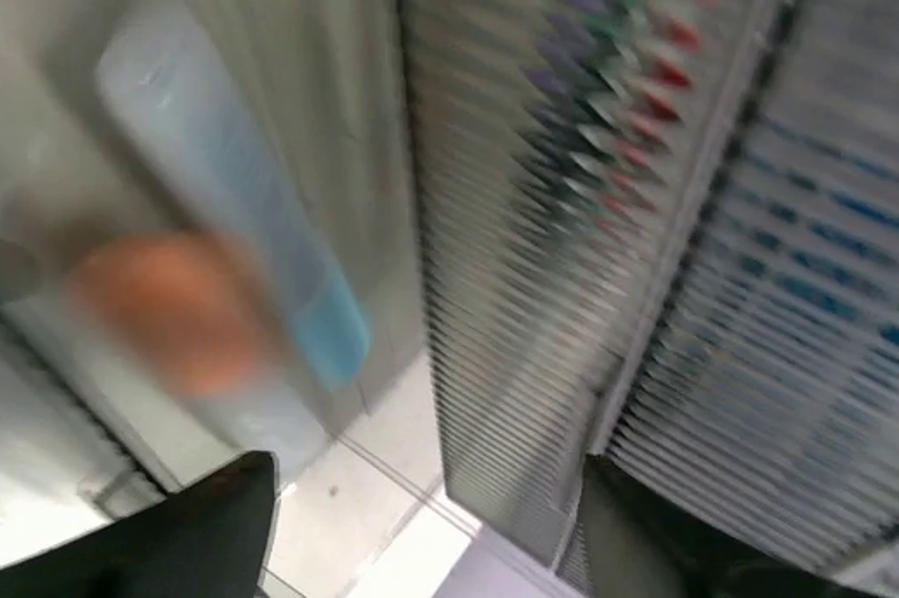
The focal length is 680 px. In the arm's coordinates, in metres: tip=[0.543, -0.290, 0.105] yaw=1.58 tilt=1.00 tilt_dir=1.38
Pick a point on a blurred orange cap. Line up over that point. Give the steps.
Blurred orange cap: pixel (169, 307)
Where the gripper would land: (190, 321)
Offset right in the image ≈ -0.002 m
Offset up in the image ≈ 0.007 m
Image right, in the arm's axes = (cos(yaw), sin(yaw)) = (cos(1.58), sin(1.58)) = (-0.009, 1.000)
Image up, in the arm's axes = (-sin(yaw), cos(yaw)) = (-1.000, -0.009)
Move = offset right × image right + offset up × image up = -0.002 × (-0.009, 1.000) + 0.007 × (-1.000, -0.009) = (-0.007, -0.002) m
New position = tip + move = (0.543, -0.290) + (-0.007, -0.002) = (0.536, -0.292) m
Length of the move = √((-0.007)² + (-0.002)²) = 0.007 m
Already lined up (within 0.02 m)? 0.007 < 0.02, so yes
